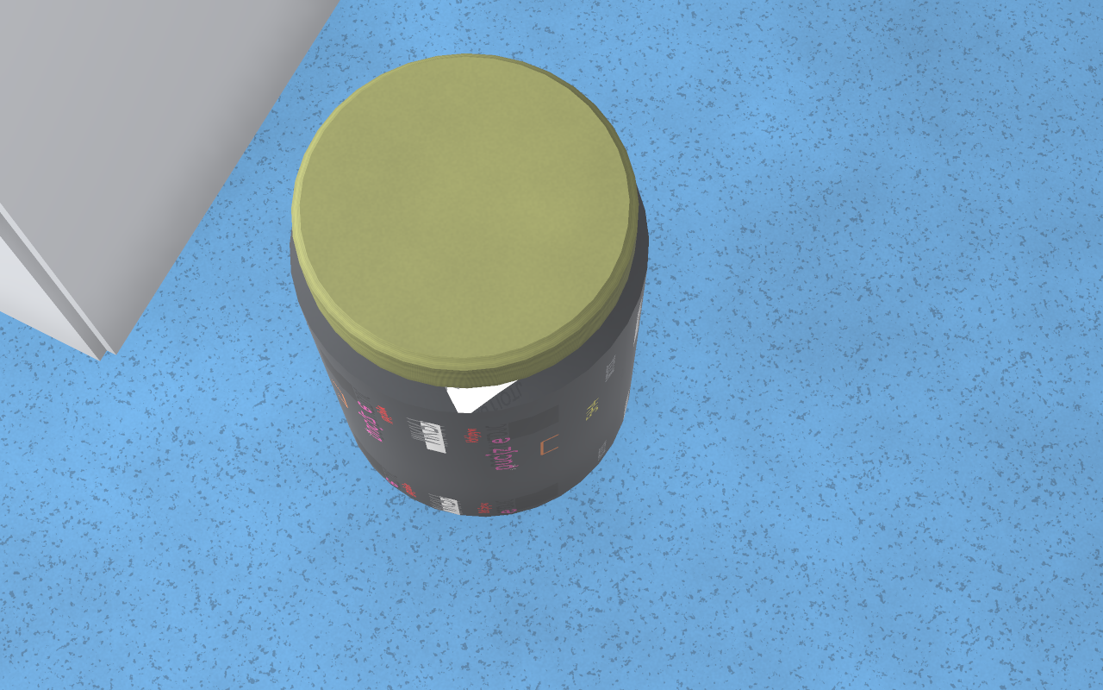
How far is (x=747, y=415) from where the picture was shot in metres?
0.436

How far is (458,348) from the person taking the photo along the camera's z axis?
0.320 metres

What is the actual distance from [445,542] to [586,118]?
137 millimetres

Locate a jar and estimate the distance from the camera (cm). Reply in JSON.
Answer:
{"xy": [473, 279], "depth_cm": 32.5}

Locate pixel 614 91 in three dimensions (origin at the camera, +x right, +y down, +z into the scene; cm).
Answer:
(1.8, -7.3, 47.0)

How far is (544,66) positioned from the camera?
472mm

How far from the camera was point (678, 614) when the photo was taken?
0.418m

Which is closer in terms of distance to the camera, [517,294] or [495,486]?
[517,294]

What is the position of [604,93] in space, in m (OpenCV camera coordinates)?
(0.015, -0.073, 0.469)

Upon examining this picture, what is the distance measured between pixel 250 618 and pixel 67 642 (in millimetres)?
47

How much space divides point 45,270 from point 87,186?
23 mm

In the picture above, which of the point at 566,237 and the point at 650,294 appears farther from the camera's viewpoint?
the point at 650,294

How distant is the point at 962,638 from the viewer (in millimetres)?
416

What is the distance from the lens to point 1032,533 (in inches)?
16.74

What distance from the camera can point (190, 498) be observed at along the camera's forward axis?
0.429 metres

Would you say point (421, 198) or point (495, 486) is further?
point (495, 486)

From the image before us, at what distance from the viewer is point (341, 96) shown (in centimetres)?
46.9

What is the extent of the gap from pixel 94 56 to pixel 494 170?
9.8cm
